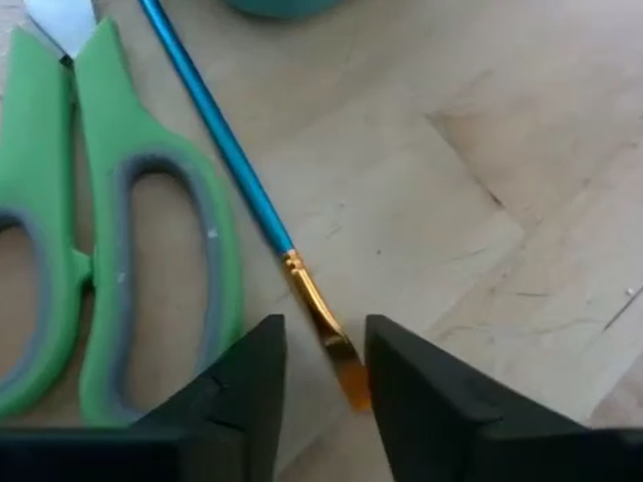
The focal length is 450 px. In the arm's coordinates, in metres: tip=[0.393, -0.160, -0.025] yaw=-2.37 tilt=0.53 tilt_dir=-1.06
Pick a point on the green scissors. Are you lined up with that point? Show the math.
Green scissors: pixel (58, 250)
Going straight down, the gripper lands at: (326, 331)
Gap right in the image ≈ -0.057 m
Gap up in the image ≈ 0.016 m
Image right, in the arm's axes = (cos(yaw), sin(yaw)) = (cos(-2.37), sin(-2.37)) = (-0.717, -0.697)
Image up, in the arm's axes = (-sin(yaw), cos(yaw)) = (0.697, -0.717)
Move = gap right × image right + gap up × image up = -0.057 × (-0.717, -0.697) + 0.016 × (0.697, -0.717) = (0.052, 0.028) m
New position = tip + move = (0.393, -0.160) + (0.052, 0.028) = (0.445, -0.132) m
Distance to move = √(0.052² + 0.028²) = 0.059 m
Lined up (within 0.02 m)? 0.059 ≥ 0.02, so no
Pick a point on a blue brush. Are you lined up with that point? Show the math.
Blue brush: pixel (240, 180)
Going straight down, the gripper lands at: (326, 331)
Gap right in the image ≈ -0.022 m
Gap up in the image ≈ 0.034 m
Image right, in the arm's axes = (cos(yaw), sin(yaw)) = (cos(-2.37), sin(-2.37)) = (-0.717, -0.697)
Image up, in the arm's axes = (-sin(yaw), cos(yaw)) = (0.697, -0.717)
Move = gap right × image right + gap up × image up = -0.022 × (-0.717, -0.697) + 0.034 × (0.697, -0.717) = (0.039, -0.009) m
New position = tip + move = (0.393, -0.160) + (0.039, -0.009) = (0.432, -0.169) m
Distance to move = √(0.039² + (-0.009)²) = 0.040 m
Lined up (within 0.02 m)? 0.040 ≥ 0.02, so no
